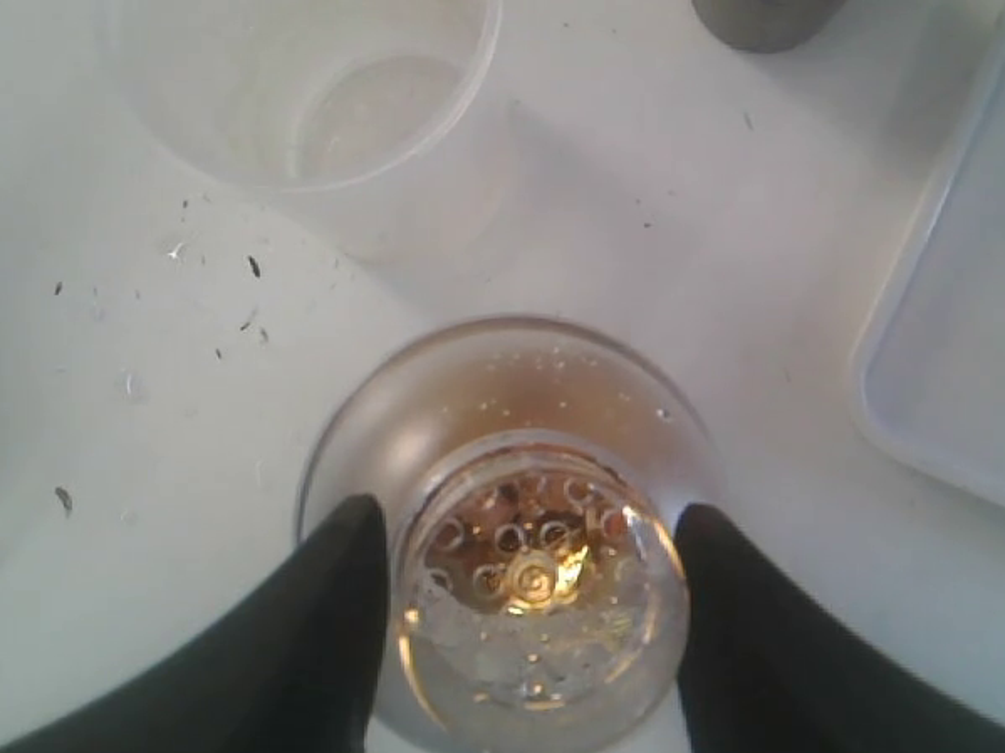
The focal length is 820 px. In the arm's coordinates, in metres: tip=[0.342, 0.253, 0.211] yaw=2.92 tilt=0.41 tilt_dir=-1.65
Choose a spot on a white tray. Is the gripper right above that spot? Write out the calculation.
White tray: pixel (977, 321)
Going straight down, the gripper lands at: (547, 481)
Error right in the picture ≈ 0.159 m
Error up in the picture ≈ 0.063 m
Picture right, in the arm's axes = (cos(yaw), sin(yaw)) = (cos(2.92), sin(2.92)) = (-0.976, 0.220)
Picture up, in the arm's axes = (-sin(yaw), cos(yaw)) = (-0.220, -0.976)
Move = error right · picture right + error up · picture up = 0.159 · (-0.976, 0.220) + 0.063 · (-0.220, -0.976) = (-0.169, -0.027) m
Target = tip + move = (0.342, 0.253) + (-0.169, -0.027) = (0.173, 0.226) m
Distance to move = √((-0.169)² + (-0.027)²) = 0.171 m
Lined up (within 0.02 m)? 0.171 ≥ 0.02, so no
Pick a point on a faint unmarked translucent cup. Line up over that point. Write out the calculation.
Faint unmarked translucent cup: pixel (314, 101)
Going straight down, the gripper lands at: (547, 481)
Error right in the picture ≈ -0.095 m
Error up in the picture ≈ 0.147 m
Picture right, in the arm's axes = (cos(yaw), sin(yaw)) = (cos(2.92), sin(2.92)) = (-0.976, 0.220)
Picture up, in the arm's axes = (-sin(yaw), cos(yaw)) = (-0.220, -0.976)
Move = error right · picture right + error up · picture up = -0.095 · (-0.976, 0.220) + 0.147 · (-0.220, -0.976) = (0.060, -0.164) m
Target = tip + move = (0.342, 0.253) + (0.060, -0.164) = (0.402, 0.089) m
Distance to move = √(0.060² + (-0.164)²) = 0.175 m
Lined up before moving (within 0.02 m)? 0.175 ≥ 0.02, so no
